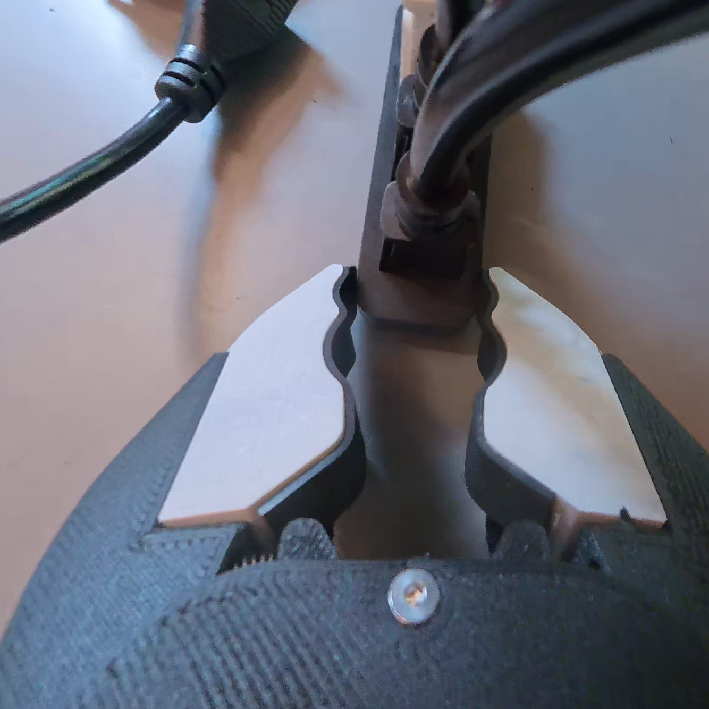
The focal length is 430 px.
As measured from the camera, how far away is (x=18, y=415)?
0.526ft

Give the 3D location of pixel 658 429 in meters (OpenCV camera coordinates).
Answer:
(0.054, 0.013, 0.070)

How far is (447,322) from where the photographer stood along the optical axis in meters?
0.123

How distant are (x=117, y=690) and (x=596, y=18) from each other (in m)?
0.076

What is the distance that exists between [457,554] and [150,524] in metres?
0.103

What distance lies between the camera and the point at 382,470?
14.7 centimetres

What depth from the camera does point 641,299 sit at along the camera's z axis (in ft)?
0.465

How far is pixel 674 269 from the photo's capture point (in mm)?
141

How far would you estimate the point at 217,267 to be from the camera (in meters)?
0.159

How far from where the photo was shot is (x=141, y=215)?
16.3cm

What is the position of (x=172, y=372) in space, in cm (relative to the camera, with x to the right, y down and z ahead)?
(-5.9, 0.4, 15.7)

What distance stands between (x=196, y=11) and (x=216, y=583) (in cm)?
16.7

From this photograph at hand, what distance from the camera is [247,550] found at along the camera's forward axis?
0.229 feet

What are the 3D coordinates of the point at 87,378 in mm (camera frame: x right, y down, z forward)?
(-86, 6, 159)

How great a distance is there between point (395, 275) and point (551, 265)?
0.065 meters

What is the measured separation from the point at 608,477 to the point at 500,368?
0.029 meters

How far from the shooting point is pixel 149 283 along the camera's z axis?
0.161 meters

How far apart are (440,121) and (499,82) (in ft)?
0.047
